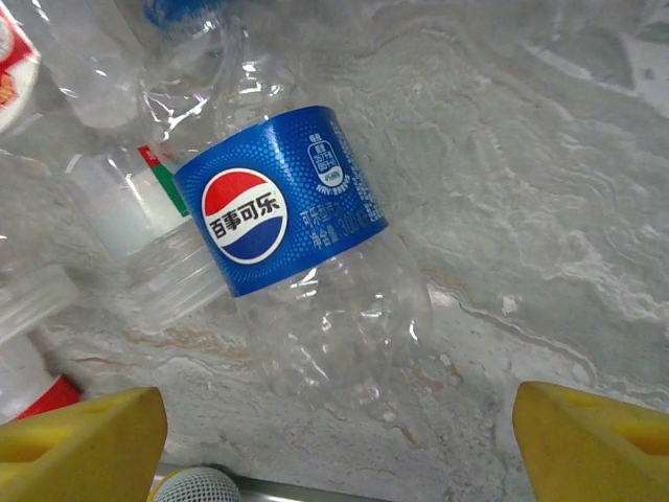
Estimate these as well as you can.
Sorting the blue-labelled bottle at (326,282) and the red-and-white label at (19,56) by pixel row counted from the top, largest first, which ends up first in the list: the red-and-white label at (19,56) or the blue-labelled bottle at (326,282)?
the blue-labelled bottle
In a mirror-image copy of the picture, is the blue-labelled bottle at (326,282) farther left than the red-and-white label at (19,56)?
yes
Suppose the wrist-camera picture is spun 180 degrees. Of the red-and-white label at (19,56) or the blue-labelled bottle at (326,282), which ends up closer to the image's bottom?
the red-and-white label
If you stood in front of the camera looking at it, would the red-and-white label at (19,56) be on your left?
no
